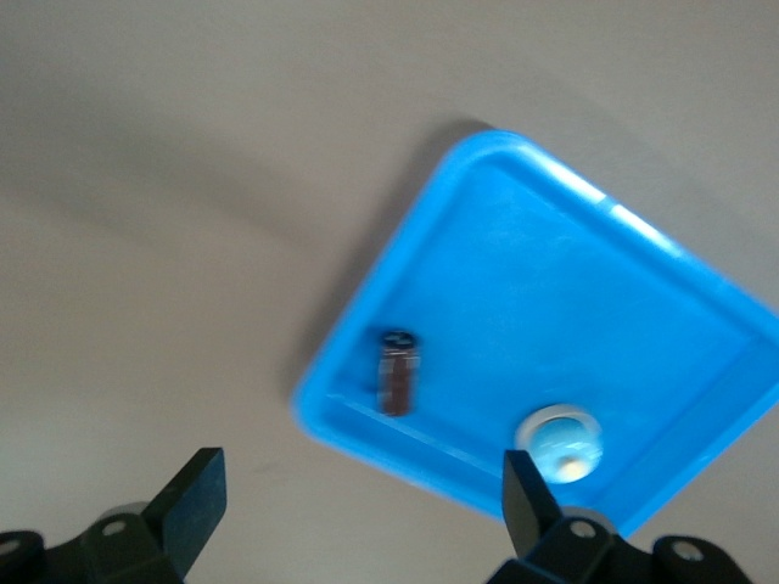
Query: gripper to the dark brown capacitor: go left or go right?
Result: My answer: right.
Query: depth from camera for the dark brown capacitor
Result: Around 13.4 in.
